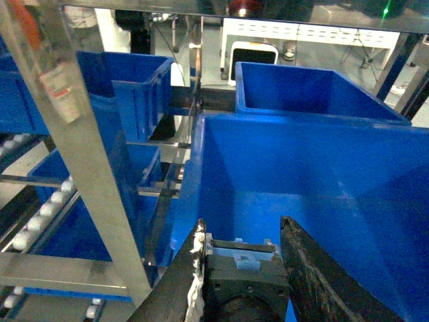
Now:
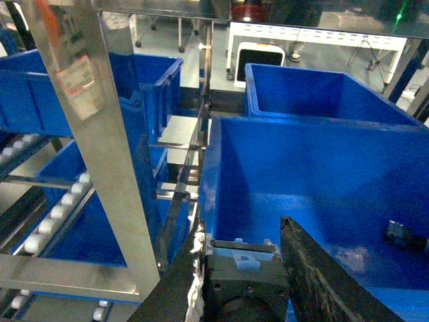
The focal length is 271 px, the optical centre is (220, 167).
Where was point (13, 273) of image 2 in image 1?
[1, 270]
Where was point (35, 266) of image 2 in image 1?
[24, 262]
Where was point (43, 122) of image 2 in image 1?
[34, 122]
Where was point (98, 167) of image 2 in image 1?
[75, 159]
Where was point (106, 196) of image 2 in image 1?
[86, 188]
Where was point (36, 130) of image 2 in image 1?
[27, 130]
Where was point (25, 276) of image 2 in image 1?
[14, 273]
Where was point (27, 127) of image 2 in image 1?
[18, 127]
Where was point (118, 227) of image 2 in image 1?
[100, 219]
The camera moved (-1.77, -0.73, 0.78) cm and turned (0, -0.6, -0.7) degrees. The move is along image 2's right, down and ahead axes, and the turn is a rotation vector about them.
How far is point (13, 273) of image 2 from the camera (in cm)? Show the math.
In image 1: (1, 270)
Lens distortion: small
Without the rotation = (1, 270) rotated by (0, 0.6, 0.7) degrees = (4, 266)
Disparity in x = 4 - 13 = -9 px, too small to triangulate
Depth by eye ≈ 40.3 cm
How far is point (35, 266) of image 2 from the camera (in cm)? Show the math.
In image 1: (24, 262)
Lens distortion: small
Without the rotation = (24, 262) rotated by (0, 0.6, 0.7) degrees = (27, 259)
Disparity in x = 27 - 35 = -8 px, too small to triangulate
Depth by eye ≈ 41.3 cm
